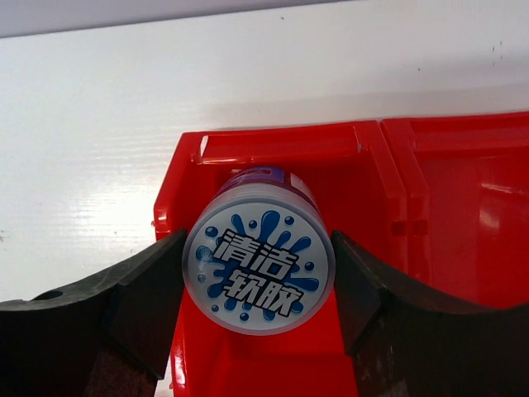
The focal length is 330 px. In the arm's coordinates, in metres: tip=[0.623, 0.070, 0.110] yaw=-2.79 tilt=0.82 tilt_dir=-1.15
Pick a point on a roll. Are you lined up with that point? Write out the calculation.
Roll: pixel (258, 266)
Where the gripper would land if it went straight down: (258, 237)
Offset right in the image ≈ 0.003 m
Offset up in the image ≈ -0.006 m
Image right, in the arm's axes = (cos(yaw), sin(yaw)) = (cos(-2.79), sin(-2.79)) = (-0.939, -0.344)
Image up, in the arm's axes = (-sin(yaw), cos(yaw)) = (0.344, -0.939)
Move = offset right × image right + offset up × image up = 0.003 × (-0.939, -0.344) + (-0.006) × (0.344, -0.939) = (-0.005, 0.005) m
New position = tip + move = (0.623, 0.070) + (-0.005, 0.005) = (0.618, 0.075) m
Length of the move = √((-0.005)² + 0.005²) = 0.007 m
Lined up (within 0.02 m)? 0.007 < 0.02, so yes
